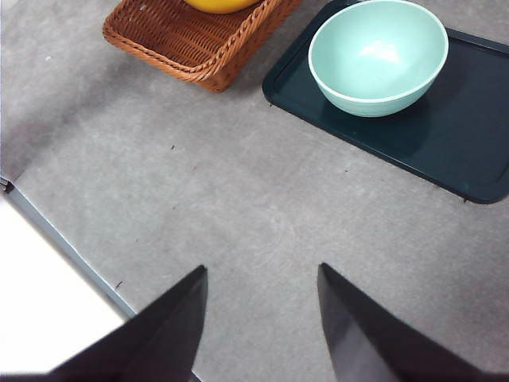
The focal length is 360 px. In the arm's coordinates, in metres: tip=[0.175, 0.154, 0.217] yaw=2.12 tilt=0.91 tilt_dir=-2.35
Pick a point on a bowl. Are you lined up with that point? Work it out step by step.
Bowl: pixel (377, 56)
Spot straight below the gripper: (332, 341)
Gap right in the picture: about 0.075 m
Gap up in the picture: about 0.274 m
Picture right, in the arm's axes = (cos(yaw), sin(yaw)) = (cos(2.12), sin(2.12)) = (-0.522, 0.853)
Picture up, in the arm's axes = (-sin(yaw), cos(yaw)) = (-0.853, -0.522)
Move = gap right * picture right + gap up * picture up = 0.075 * (-0.522, 0.853) + 0.274 * (-0.853, -0.522) = (-0.273, -0.079) m
New position = tip + move = (0.175, 0.154) + (-0.273, -0.079) = (-0.098, 0.075) m
Length of the move = sqrt((-0.273)^2 + (-0.079)^2) = 0.284 m
Lined up (within 0.02 m)? 0.284 >= 0.02, so no
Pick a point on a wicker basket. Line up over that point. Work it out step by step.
Wicker basket: pixel (202, 48)
Spot straight below the gripper: (332, 341)
Gap right in the picture: about -0.128 m
Gap up in the picture: about 0.344 m
Picture right, in the arm's axes = (cos(yaw), sin(yaw)) = (cos(2.12), sin(2.12)) = (-0.522, 0.853)
Picture up, in the arm's axes = (-sin(yaw), cos(yaw)) = (-0.853, -0.522)
Move = gap right * picture right + gap up * picture up = -0.128 * (-0.522, 0.853) + 0.344 * (-0.853, -0.522) = (-0.227, -0.289) m
New position = tip + move = (0.175, 0.154) + (-0.227, -0.289) = (-0.052, -0.135) m
Length of the move = sqrt((-0.227)^2 + (-0.289)^2) = 0.367 m
Lined up already (within 0.02 m)? 0.367 >= 0.02, so no
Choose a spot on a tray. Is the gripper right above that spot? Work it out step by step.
Tray: pixel (449, 138)
Spot straight below the gripper: (332, 341)
Gap right in the picture: about 0.123 m
Gap up in the picture: about 0.169 m
Picture right, in the arm's axes = (cos(yaw), sin(yaw)) = (cos(2.12), sin(2.12)) = (-0.522, 0.853)
Picture up, in the arm's axes = (-sin(yaw), cos(yaw)) = (-0.853, -0.522)
Move = gap right * picture right + gap up * picture up = 0.123 * (-0.522, 0.853) + 0.169 * (-0.853, -0.522) = (-0.208, 0.017) m
New position = tip + move = (0.175, 0.154) + (-0.208, 0.017) = (-0.033, 0.171) m
Length of the move = sqrt((-0.208)^2 + 0.017^2) = 0.209 m
Lined up (within 0.02 m)? 0.209 >= 0.02, so no
